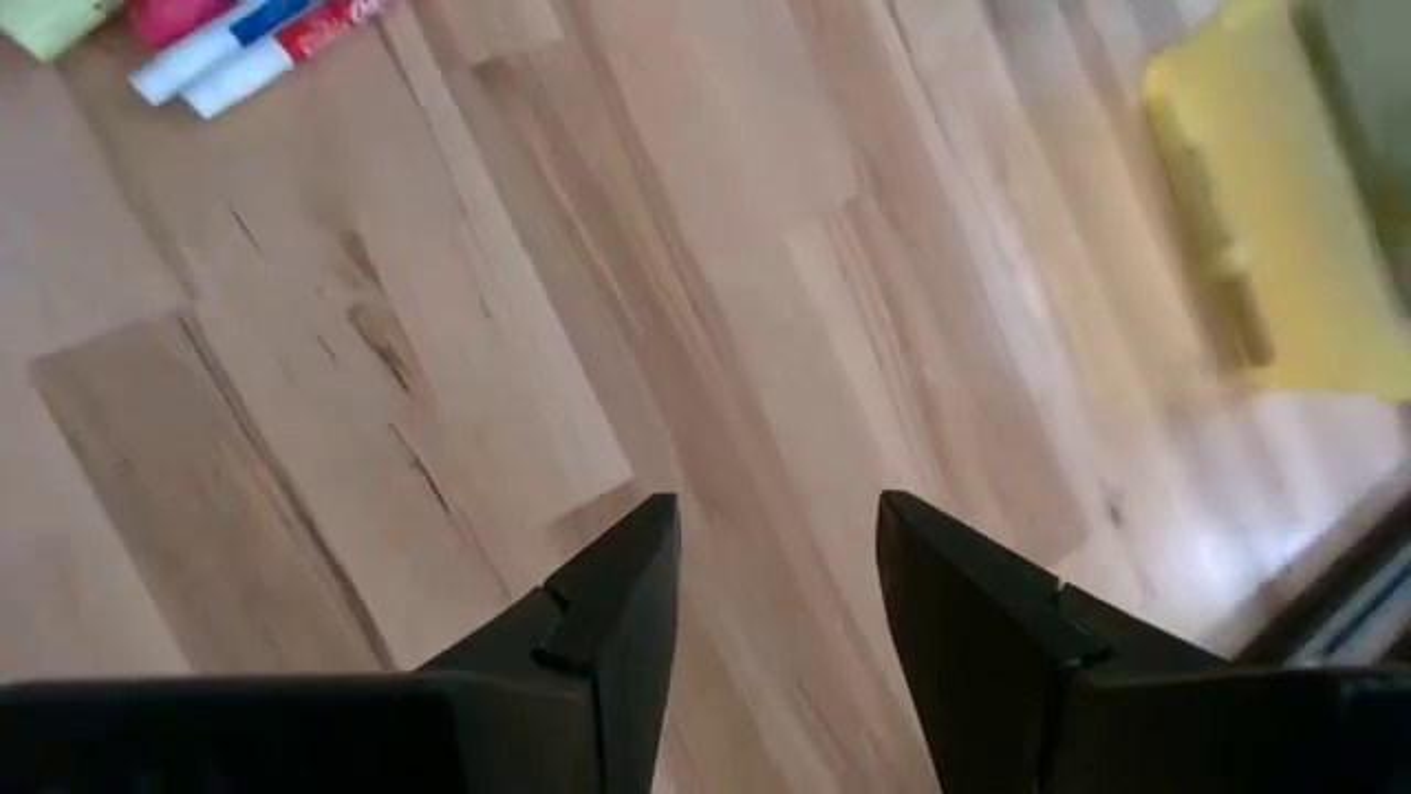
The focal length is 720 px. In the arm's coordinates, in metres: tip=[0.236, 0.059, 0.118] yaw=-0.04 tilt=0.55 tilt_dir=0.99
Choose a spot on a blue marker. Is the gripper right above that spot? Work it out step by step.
Blue marker: at (164, 80)
Going straight down, the gripper lands at: (622, 493)
Error right in the picture ≈ -0.135 m
Error up in the picture ≈ 0.115 m
Picture right, in the arm's axes = (cos(yaw), sin(yaw)) = (cos(-0.04), sin(-0.04)) = (0.999, -0.040)
Picture up, in the arm's axes = (-sin(yaw), cos(yaw)) = (0.040, 0.999)
Move = error right × picture right + error up × picture up = -0.135 × (0.999, -0.040) + 0.115 × (0.040, 0.999) = (-0.130, 0.120) m
Goal = tip + move = (0.236, 0.059) + (-0.130, 0.120) = (0.106, 0.179) m
Length of the move = √((-0.130)² + 0.120²) = 0.177 m
Lined up (within 0.02 m)? 0.177 ≥ 0.02, so no
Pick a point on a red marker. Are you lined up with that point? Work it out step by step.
Red marker: at (256, 67)
Going straight down, the gripper lands at: (622, 493)
Error right in the picture ≈ -0.113 m
Error up in the picture ≈ 0.124 m
Picture right, in the arm's axes = (cos(yaw), sin(yaw)) = (cos(-0.04), sin(-0.04)) = (0.999, -0.040)
Picture up, in the arm's axes = (-sin(yaw), cos(yaw)) = (0.040, 0.999)
Move = error right × picture right + error up × picture up = -0.113 × (0.999, -0.040) + 0.124 × (0.040, 0.999) = (-0.108, 0.128) m
Goal = tip + move = (0.236, 0.059) + (-0.108, 0.128) = (0.128, 0.187) m
Length of the move = √((-0.108)² + 0.128²) = 0.167 m
Lined up (within 0.02 m)? 0.167 ≥ 0.02, so no
